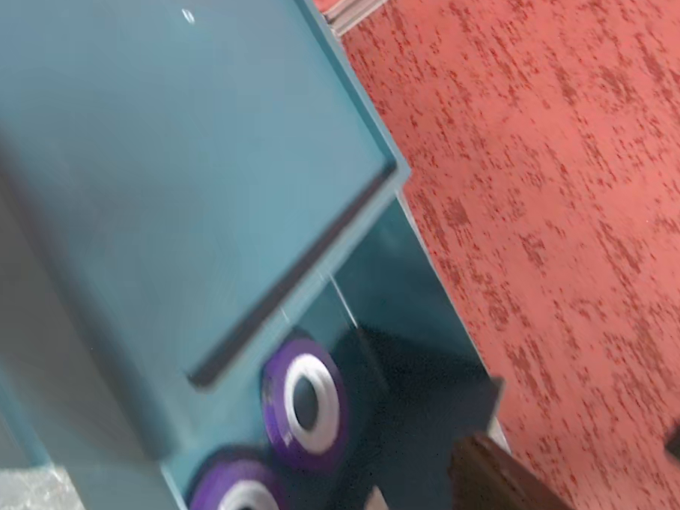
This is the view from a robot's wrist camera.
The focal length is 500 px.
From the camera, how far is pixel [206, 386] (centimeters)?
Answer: 13.2
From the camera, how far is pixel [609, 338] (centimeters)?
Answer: 75.3
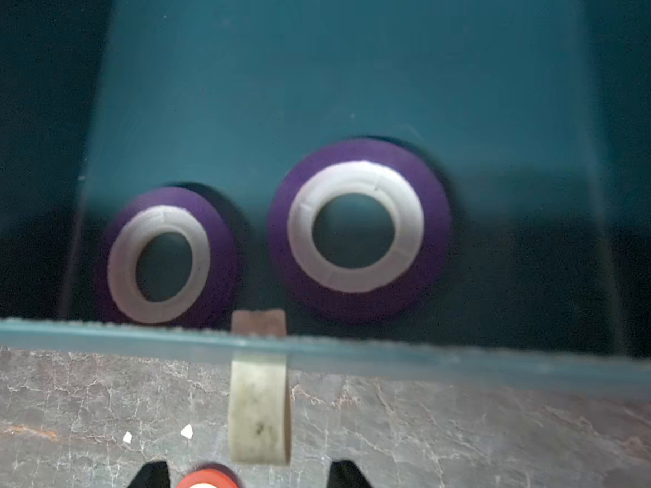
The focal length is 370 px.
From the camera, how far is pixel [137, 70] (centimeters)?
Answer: 14.9
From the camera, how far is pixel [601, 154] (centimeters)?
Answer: 12.6
